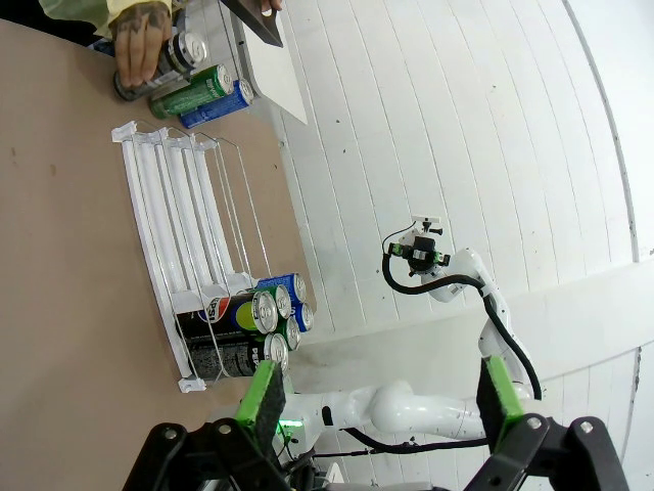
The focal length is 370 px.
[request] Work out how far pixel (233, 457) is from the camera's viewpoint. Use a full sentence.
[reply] Looking through the camera, pixel (233, 457) is about 0.3 ft away.
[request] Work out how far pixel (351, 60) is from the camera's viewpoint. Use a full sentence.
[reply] Looking through the camera, pixel (351, 60) is about 6.0 ft away.
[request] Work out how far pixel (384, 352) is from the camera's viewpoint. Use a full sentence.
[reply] Looking through the camera, pixel (384, 352) is about 6.7 ft away.
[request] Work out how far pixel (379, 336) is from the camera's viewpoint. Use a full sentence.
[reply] Looking through the camera, pixel (379, 336) is about 6.7 ft away.
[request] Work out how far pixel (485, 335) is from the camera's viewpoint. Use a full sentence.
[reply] Looking through the camera, pixel (485, 335) is about 3.1 ft away.
